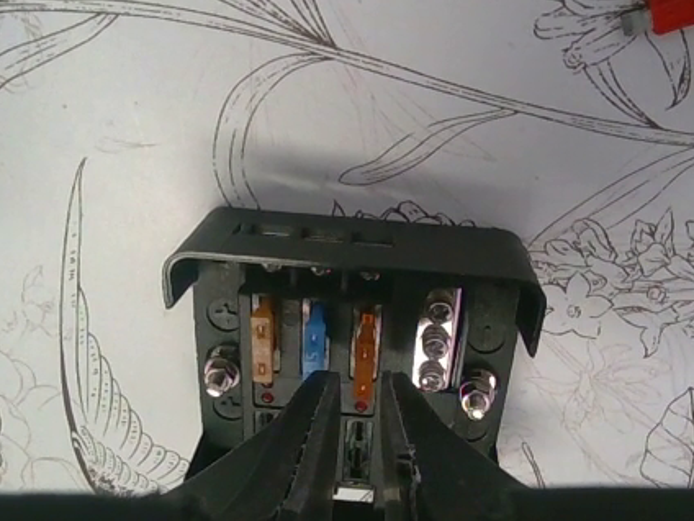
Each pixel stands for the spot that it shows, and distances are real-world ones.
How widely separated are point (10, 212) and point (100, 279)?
0.03 meters

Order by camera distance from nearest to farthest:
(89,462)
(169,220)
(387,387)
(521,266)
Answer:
(387,387)
(521,266)
(169,220)
(89,462)

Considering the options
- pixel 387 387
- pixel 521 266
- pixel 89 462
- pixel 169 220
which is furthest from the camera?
pixel 89 462

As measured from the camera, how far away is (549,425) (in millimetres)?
196

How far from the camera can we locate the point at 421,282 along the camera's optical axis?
0.500ft

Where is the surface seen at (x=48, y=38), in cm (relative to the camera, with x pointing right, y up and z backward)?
(-7.3, 5.4, -16.3)

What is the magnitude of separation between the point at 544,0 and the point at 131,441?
17.9 cm

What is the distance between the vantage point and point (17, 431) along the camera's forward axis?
21.6 centimetres

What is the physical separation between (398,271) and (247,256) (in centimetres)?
3.4

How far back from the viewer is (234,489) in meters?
0.08

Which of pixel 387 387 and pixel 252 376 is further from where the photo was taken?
pixel 252 376

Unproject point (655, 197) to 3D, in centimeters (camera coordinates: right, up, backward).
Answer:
(8.0, 1.6, -16.5)

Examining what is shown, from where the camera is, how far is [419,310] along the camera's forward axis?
15.8 centimetres

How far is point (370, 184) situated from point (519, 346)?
0.07 meters

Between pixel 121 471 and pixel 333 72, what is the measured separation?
0.15 meters

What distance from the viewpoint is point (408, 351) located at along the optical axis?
6.42 inches

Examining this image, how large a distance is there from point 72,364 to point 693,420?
0.19 m

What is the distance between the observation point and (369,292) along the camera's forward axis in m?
0.16

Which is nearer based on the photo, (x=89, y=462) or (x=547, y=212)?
(x=547, y=212)

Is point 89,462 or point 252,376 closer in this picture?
point 252,376

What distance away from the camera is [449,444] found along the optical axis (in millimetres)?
95

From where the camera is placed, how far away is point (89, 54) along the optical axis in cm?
16.4

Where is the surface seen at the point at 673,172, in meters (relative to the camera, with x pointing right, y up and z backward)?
(0.083, 0.022, -0.162)
